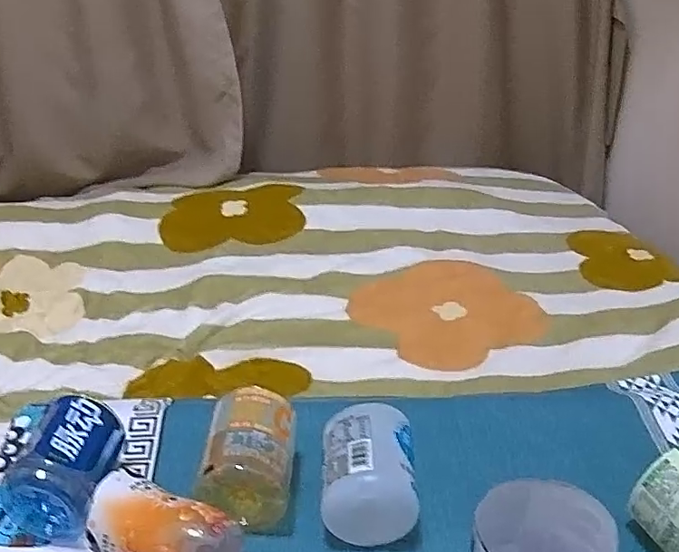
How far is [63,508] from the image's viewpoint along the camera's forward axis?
1.200 feet

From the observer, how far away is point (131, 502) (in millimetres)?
348

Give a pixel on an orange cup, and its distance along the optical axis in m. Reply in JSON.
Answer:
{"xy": [168, 539], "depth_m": 0.329}

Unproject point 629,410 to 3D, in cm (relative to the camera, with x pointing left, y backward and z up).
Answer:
(-24.2, -51.7, -10.0)

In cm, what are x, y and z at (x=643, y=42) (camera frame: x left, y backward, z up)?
(-66.4, -132.4, 54.3)

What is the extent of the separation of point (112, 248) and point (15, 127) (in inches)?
19.72

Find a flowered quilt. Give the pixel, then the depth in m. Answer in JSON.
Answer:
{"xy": [194, 273], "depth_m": 1.065}

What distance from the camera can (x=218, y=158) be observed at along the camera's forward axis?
136.4 cm

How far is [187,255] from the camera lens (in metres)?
1.111

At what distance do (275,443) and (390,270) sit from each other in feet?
2.224

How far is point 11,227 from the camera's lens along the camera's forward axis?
46.76 inches

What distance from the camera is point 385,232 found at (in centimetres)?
115.9

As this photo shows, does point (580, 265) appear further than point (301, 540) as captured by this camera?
Yes

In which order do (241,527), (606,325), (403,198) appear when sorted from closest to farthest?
(241,527) < (606,325) < (403,198)

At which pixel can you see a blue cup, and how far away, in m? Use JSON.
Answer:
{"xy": [60, 469], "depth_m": 0.370}

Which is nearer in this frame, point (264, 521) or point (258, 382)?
point (264, 521)

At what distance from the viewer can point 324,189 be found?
1.290m

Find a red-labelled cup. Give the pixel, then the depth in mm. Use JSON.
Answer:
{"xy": [543, 530], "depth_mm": 257}

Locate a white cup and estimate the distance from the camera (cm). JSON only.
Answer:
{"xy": [369, 471], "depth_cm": 37.2}

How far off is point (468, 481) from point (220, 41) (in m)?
1.062

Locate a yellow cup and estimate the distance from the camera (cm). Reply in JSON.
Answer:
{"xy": [245, 459], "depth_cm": 38.2}

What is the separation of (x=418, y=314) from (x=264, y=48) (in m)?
0.773

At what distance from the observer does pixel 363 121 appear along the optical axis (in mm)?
1538
